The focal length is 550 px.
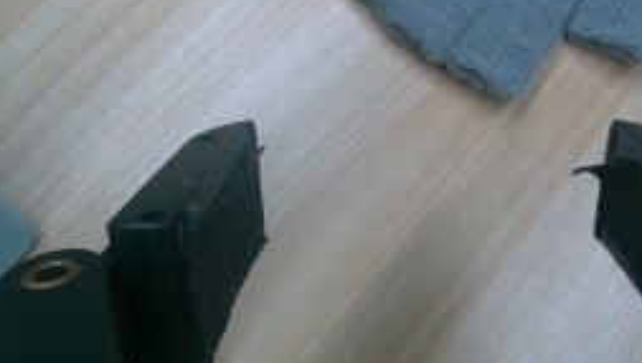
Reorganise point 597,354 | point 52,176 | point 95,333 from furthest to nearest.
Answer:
1. point 52,176
2. point 597,354
3. point 95,333

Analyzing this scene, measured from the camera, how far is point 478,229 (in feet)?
0.497

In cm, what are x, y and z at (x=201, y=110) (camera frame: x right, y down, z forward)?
(-3.4, -2.1, 16.6)

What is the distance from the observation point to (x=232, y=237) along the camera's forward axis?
90mm

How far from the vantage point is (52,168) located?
16.2 cm

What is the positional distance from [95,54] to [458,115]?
0.361ft

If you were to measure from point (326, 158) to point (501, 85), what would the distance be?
2.18 inches

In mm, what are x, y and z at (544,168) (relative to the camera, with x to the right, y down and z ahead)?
(66, -4, 156)

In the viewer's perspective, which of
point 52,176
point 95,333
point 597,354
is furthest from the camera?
point 52,176

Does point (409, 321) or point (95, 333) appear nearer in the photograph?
point (95, 333)

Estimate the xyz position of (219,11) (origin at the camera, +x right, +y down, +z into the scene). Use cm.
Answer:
(-3.1, -5.3, 17.7)

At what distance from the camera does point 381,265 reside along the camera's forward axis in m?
0.150

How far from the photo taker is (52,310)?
6.9 cm

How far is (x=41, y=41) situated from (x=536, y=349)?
0.168 meters

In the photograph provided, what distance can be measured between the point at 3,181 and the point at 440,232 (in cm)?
12.0

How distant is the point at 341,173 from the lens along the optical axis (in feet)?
0.520

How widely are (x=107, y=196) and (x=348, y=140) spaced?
0.222ft

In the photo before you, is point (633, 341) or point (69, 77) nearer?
point (633, 341)

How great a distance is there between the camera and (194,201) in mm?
79

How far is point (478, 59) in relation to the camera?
0.521 feet

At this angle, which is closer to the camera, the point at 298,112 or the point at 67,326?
the point at 67,326

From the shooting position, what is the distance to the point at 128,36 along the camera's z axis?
0.575 feet
